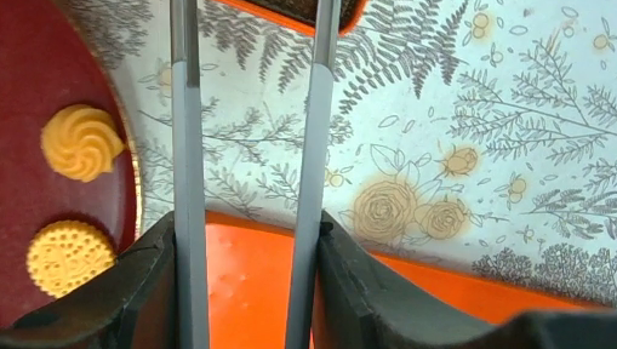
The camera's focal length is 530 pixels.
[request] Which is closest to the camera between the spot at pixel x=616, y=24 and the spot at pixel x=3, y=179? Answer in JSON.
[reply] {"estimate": "spot at pixel x=3, y=179"}
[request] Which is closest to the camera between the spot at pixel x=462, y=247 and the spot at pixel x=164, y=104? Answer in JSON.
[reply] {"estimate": "spot at pixel x=164, y=104"}
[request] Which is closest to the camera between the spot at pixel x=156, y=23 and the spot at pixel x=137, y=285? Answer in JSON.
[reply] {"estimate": "spot at pixel x=137, y=285"}
